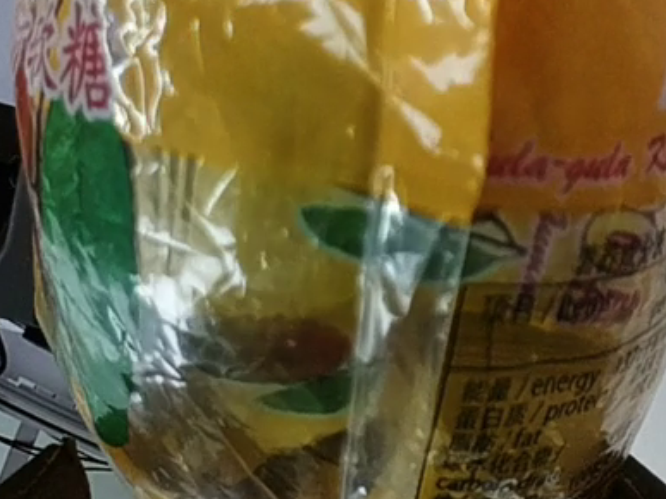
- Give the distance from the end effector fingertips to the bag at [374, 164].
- 6.7 cm
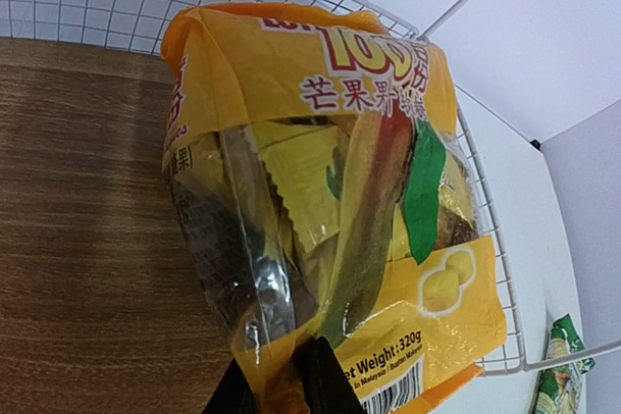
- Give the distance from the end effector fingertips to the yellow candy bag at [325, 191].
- 5.0 cm
